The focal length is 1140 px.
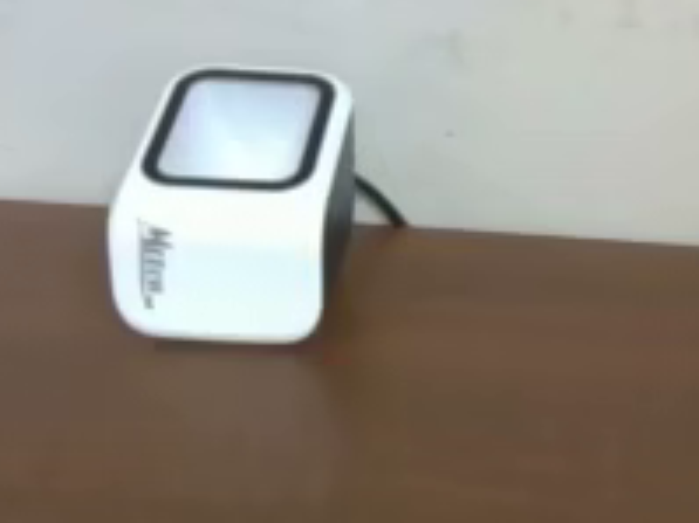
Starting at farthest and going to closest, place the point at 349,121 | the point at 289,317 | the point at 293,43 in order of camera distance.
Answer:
the point at 293,43 → the point at 349,121 → the point at 289,317

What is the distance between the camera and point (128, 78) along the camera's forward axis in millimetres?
646

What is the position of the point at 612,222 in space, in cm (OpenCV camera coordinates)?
(14.4, -2.2, 61.6)

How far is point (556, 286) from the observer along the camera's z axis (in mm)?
565

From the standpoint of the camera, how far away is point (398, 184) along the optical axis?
0.64 m

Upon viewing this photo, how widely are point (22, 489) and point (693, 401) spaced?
0.26 metres

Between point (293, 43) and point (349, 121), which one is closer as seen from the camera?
point (349, 121)

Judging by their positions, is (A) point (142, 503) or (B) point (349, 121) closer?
(A) point (142, 503)

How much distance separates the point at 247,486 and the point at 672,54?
1.027ft

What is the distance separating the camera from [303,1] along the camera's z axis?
608 mm

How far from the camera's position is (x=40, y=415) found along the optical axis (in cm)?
47.3

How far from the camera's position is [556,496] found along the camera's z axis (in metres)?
0.40

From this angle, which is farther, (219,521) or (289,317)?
(289,317)

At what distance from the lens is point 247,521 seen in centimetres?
40.4

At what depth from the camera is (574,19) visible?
579mm

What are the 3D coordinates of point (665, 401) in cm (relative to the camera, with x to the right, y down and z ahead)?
(13.1, 5.8, 46.0)

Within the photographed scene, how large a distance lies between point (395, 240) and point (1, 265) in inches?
7.46

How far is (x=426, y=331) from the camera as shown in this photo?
1.725ft

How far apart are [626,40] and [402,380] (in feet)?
0.72

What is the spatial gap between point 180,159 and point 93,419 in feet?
0.40

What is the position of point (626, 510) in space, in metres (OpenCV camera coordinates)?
(0.098, 0.089, 0.393)

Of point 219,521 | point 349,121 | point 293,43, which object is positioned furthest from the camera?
point 293,43

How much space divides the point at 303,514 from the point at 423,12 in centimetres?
29.2
